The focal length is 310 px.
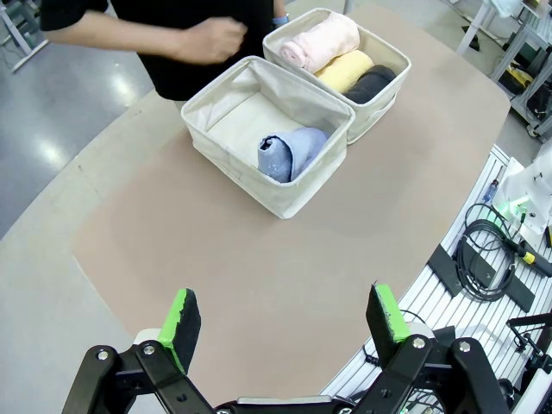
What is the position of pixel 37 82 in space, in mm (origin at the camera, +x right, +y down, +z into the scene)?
(-2015, -1086, 1938)

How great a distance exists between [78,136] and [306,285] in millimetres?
1891

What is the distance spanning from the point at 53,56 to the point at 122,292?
2.721 meters

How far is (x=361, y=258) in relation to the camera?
0.591 meters

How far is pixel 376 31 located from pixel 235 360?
3.156 feet

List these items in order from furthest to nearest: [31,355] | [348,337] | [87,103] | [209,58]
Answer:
[87,103], [31,355], [209,58], [348,337]

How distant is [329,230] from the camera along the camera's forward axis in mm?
610

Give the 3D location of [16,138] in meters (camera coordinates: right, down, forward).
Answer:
(-1.958, -0.546, 1.741)

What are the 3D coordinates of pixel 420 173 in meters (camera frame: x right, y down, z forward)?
(0.331, -0.083, 0.655)

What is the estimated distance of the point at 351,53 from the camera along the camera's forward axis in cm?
66.7

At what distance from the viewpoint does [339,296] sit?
1.858ft

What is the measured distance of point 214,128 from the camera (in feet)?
2.235

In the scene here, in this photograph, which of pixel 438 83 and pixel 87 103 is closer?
pixel 438 83

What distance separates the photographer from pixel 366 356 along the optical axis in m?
0.651

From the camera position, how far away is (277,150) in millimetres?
461

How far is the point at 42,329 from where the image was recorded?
1262 millimetres

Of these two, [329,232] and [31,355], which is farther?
[31,355]

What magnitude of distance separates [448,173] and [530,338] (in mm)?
526

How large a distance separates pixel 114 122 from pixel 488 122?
194.3 cm

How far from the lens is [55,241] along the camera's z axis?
1443mm

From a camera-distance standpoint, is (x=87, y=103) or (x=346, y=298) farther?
(x=87, y=103)

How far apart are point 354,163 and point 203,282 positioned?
402 mm

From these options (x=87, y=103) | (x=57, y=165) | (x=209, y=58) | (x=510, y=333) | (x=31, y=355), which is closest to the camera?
(x=209, y=58)
